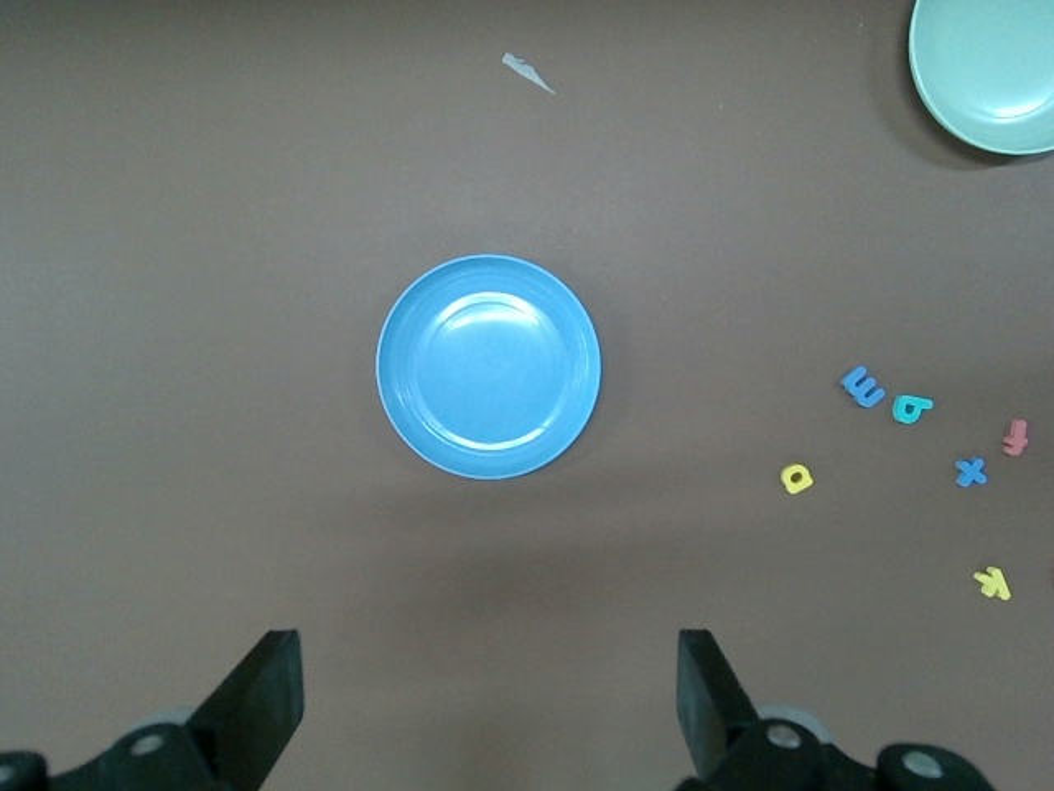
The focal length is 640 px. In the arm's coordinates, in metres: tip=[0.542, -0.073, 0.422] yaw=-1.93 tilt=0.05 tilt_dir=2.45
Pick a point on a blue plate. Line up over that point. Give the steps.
Blue plate: at (488, 350)
Where the gripper would land: (528, 409)
Gap right in the image ≈ -0.036 m
Gap up in the image ≈ 0.055 m
Image right, in the arm's axes = (cos(yaw), sin(yaw)) = (cos(-1.93), sin(-1.93)) = (-0.352, -0.936)
Image up, in the arm's axes = (-sin(yaw), cos(yaw)) = (0.936, -0.352)
Move = gap right × image right + gap up × image up = -0.036 × (-0.352, -0.936) + 0.055 × (0.936, -0.352) = (0.064, 0.014) m
New position = tip + move = (0.542, -0.073) + (0.064, 0.014) = (0.606, -0.059) m
Distance to move = √(0.064² + 0.014²) = 0.066 m
Already lined up (within 0.02 m)? 0.066 ≥ 0.02, so no
